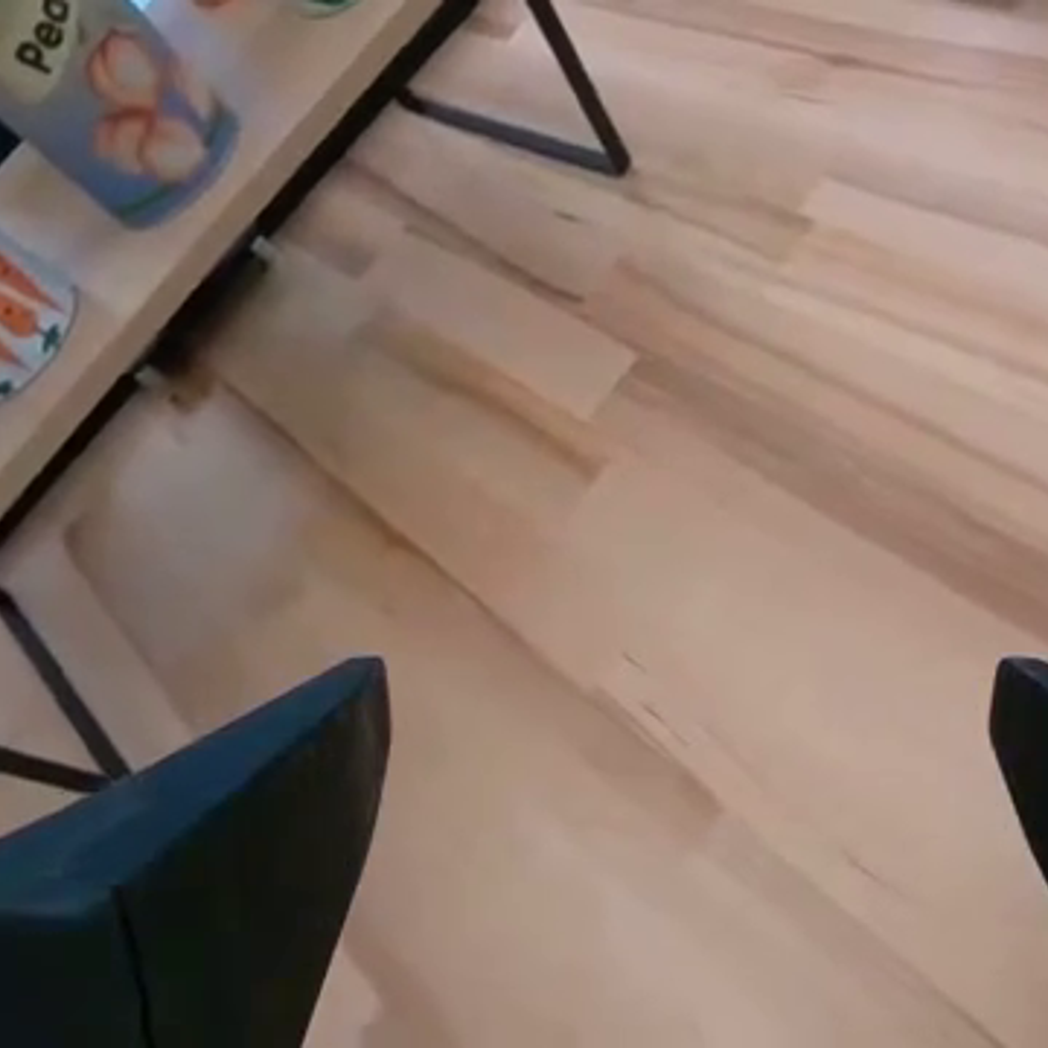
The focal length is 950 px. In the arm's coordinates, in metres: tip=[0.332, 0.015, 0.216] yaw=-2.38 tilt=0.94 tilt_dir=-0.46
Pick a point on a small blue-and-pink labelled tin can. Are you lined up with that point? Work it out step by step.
Small blue-and-pink labelled tin can: pixel (71, 68)
Going straight down, the gripper lands at: (965, 914)
Offset right in the picture ≈ -0.226 m
Offset up in the picture ≈ 0.262 m
Picture right, in the arm's axes = (cos(yaw), sin(yaw)) = (cos(-2.38), sin(-2.38)) = (-0.724, -0.690)
Picture up, in the arm's axes = (-sin(yaw), cos(yaw)) = (0.690, -0.724)
Move = offset right * picture right + offset up * picture up = -0.226 * (-0.724, -0.690) + 0.262 * (0.690, -0.724) = (0.344, -0.034) m
New position = tip + move = (0.332, 0.015) + (0.344, -0.034) = (0.676, -0.019) m
Distance to move = sqrt(0.344^2 + (-0.034)^2) = 0.346 m
Lined up (within 0.02 m)? 0.346 >= 0.02, so no
